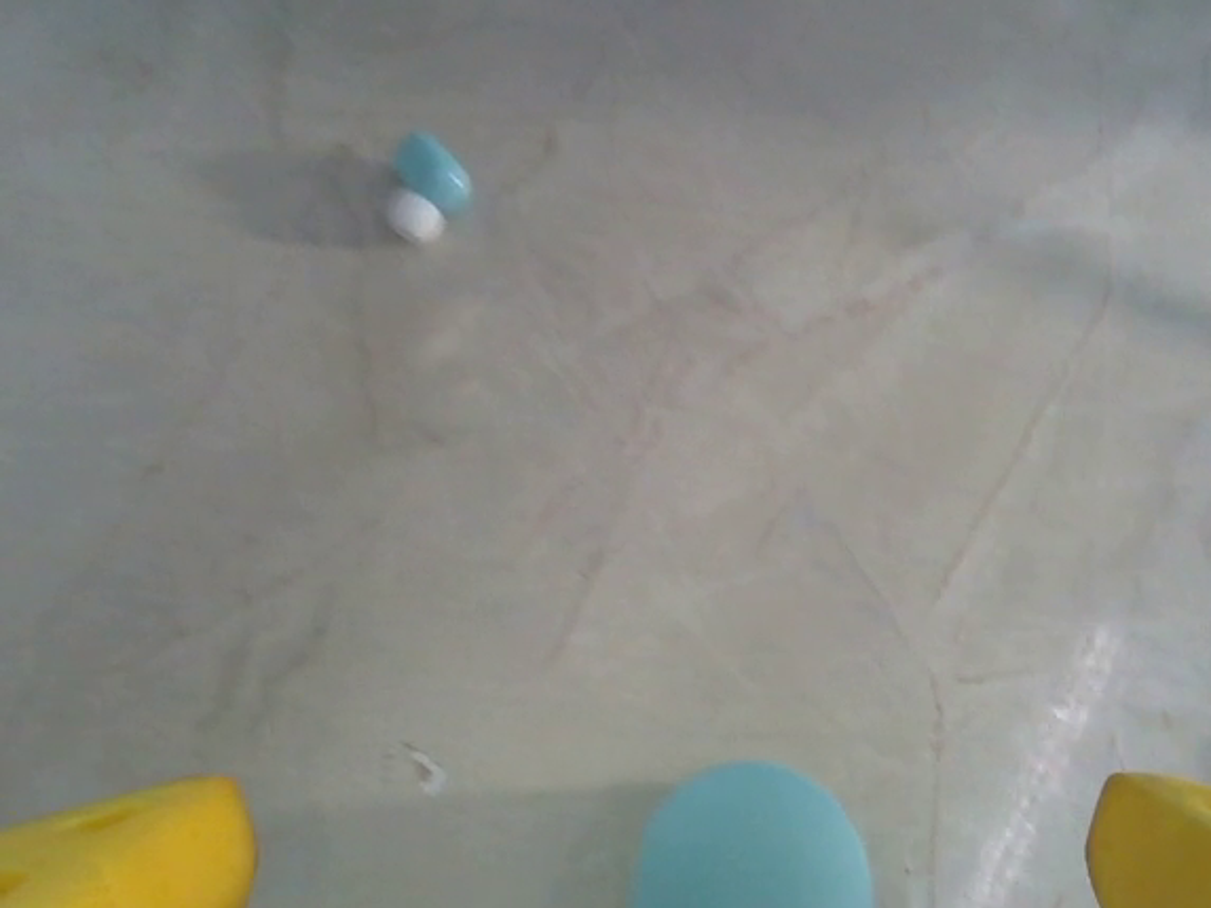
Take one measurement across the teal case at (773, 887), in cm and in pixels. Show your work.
Real size ~ 4.6 cm
Edges: (630, 887), (871, 887)
Size in pixels = 871 - 630 = 241 px
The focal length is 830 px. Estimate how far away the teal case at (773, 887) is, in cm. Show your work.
Depth = focal length * real size / size in pixels = 830 * 4.6 / 241 = 15.8 cm
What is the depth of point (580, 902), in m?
0.156
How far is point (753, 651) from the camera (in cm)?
17.4
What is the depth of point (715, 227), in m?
0.213
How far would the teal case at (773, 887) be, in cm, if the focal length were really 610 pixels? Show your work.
Depth = focal length * real size / size in pixels = 610 * 4.6 / 241 = 11.6 cm
